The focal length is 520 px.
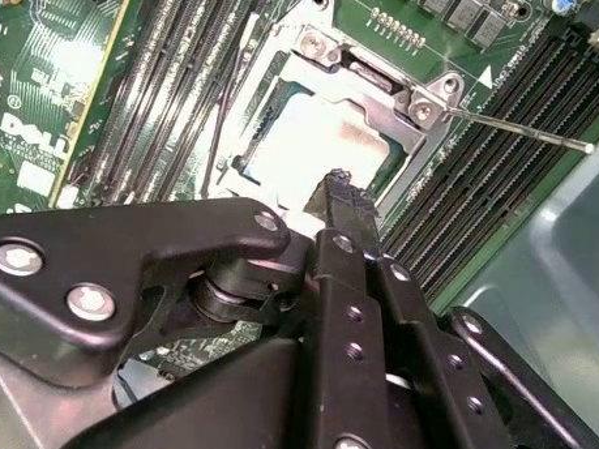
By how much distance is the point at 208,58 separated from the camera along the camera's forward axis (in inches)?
7.30

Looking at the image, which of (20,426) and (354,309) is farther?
(354,309)

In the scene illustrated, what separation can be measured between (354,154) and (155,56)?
0.260 feet

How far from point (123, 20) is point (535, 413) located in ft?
0.485

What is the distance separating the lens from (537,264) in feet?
0.670

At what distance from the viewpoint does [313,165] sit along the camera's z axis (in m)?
0.198

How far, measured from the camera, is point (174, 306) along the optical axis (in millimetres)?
105

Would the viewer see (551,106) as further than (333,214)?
Yes

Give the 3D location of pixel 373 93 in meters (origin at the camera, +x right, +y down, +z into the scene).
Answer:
(0.027, -0.047, 0.187)

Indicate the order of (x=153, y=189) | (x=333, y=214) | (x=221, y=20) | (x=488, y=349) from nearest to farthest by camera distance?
(x=488, y=349)
(x=333, y=214)
(x=221, y=20)
(x=153, y=189)

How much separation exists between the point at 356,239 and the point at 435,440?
61mm

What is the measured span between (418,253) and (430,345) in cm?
13.2

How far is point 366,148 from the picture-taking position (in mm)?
195

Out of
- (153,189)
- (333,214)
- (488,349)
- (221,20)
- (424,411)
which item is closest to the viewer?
(424,411)

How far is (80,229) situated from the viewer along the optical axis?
0.081 m

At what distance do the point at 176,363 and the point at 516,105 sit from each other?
0.196 metres

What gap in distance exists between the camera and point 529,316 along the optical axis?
19.4 cm

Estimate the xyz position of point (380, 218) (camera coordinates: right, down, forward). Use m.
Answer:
(0.034, -0.002, 0.217)

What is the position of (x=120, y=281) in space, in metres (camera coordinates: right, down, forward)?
(-0.026, 0.008, 0.076)

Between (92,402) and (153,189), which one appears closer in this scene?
(92,402)

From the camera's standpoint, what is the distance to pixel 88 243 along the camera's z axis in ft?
0.261

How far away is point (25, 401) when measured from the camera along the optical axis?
0.209ft

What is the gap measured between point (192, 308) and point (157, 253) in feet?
0.085
